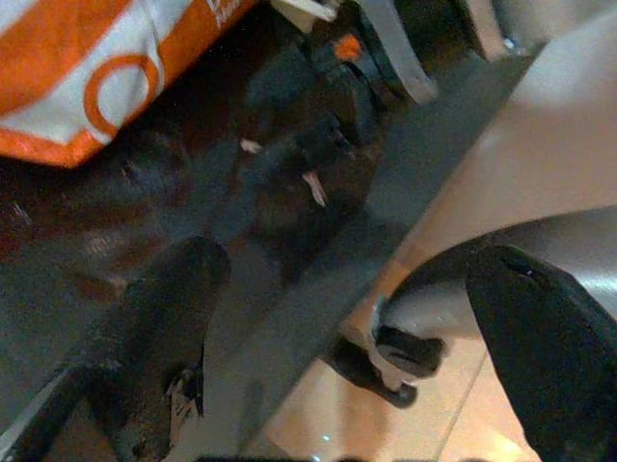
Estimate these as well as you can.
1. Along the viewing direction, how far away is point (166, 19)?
roughly 25.1 centimeters
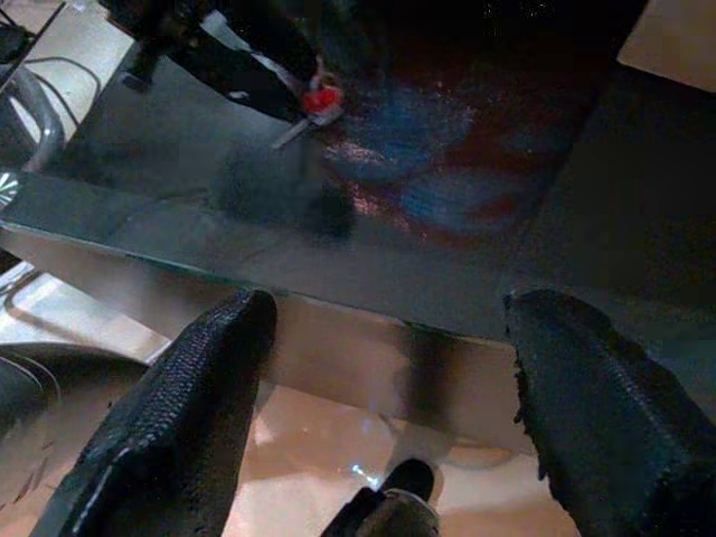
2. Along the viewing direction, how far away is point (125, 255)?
roughly 23.5 centimeters
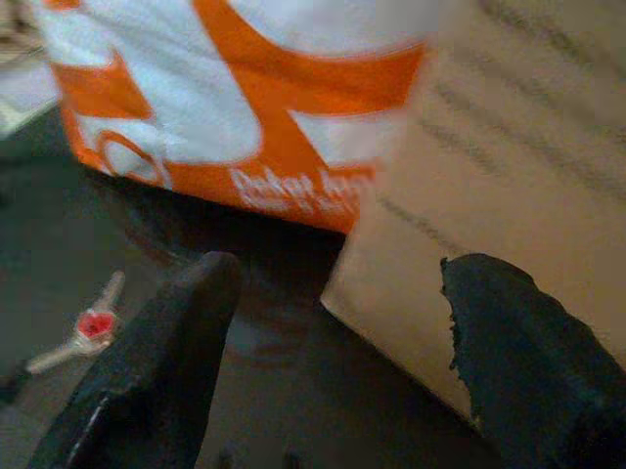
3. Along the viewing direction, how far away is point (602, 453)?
roughly 5.5 centimeters
